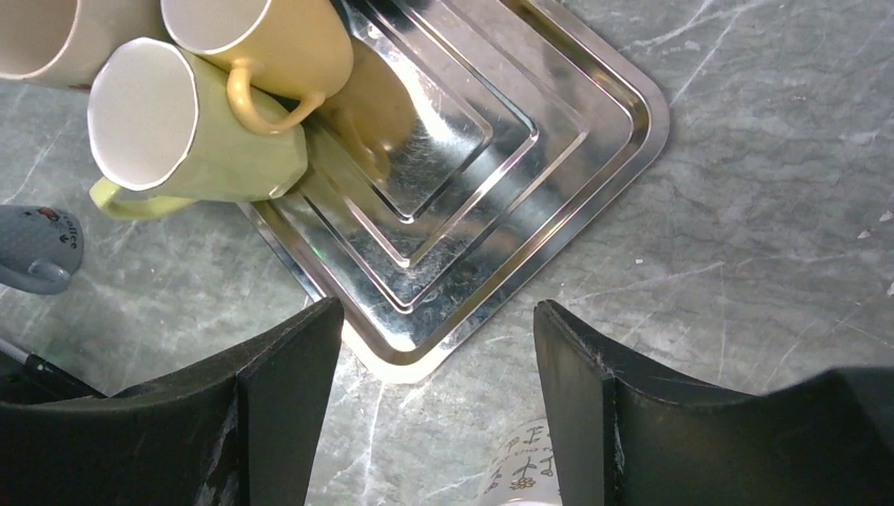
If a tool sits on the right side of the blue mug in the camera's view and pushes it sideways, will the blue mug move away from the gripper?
Yes.
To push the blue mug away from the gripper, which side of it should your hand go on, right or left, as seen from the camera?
Right.
